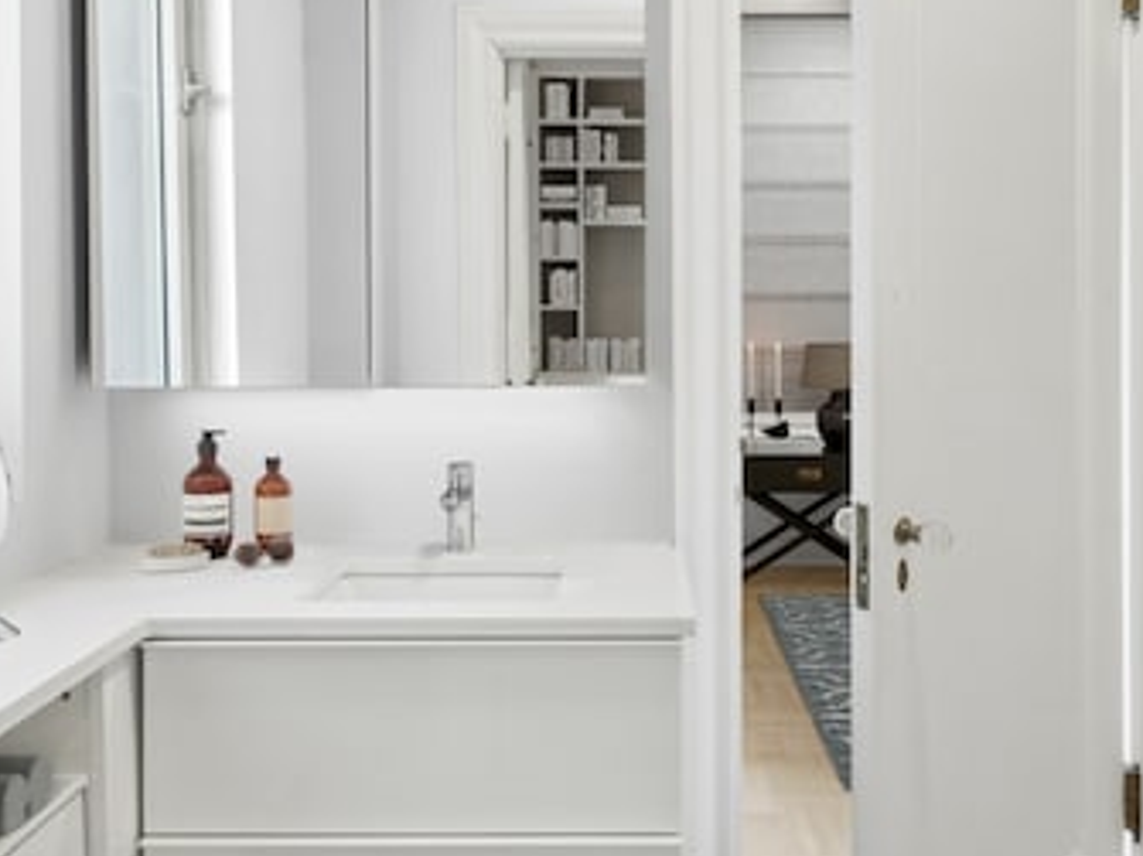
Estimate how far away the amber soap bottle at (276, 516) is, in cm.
238.7
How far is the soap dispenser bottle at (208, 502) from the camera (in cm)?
238.1
